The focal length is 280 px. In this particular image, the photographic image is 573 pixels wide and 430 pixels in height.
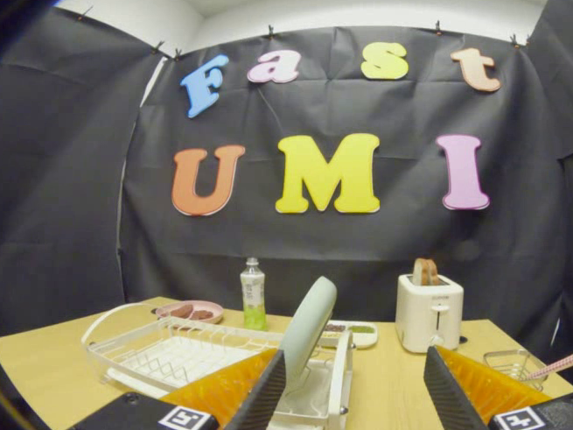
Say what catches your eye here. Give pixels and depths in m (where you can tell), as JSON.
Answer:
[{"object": "dish rack", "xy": [178, 355], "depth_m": 0.461}, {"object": "plate", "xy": [309, 321]}, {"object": "basket", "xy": [512, 363], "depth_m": 0.321}, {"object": "toaster", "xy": [429, 313], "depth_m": 0.469}, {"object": "spoon", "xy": [555, 366], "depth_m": 0.157}]

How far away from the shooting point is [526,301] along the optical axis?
64.8 cm

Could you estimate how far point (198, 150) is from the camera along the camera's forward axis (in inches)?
40.06

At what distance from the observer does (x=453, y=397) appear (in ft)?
0.233

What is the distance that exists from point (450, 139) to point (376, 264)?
54.7 centimetres

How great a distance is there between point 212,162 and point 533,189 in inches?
44.95

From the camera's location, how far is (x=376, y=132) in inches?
34.27

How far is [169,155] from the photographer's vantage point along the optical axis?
3.436 feet

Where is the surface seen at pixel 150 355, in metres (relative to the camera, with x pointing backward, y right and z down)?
(-0.430, -0.288, 0.289)

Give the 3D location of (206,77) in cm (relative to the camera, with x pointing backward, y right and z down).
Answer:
(-105.7, -39.5, -68.0)

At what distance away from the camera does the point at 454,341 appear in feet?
1.471

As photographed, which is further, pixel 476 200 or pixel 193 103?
pixel 193 103

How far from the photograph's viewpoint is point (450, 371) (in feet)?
0.290

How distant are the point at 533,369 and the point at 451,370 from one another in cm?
45.6

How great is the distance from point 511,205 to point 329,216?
626 mm

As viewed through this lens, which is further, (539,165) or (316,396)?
(539,165)

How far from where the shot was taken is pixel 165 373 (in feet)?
1.206

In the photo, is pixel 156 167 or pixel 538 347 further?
pixel 156 167
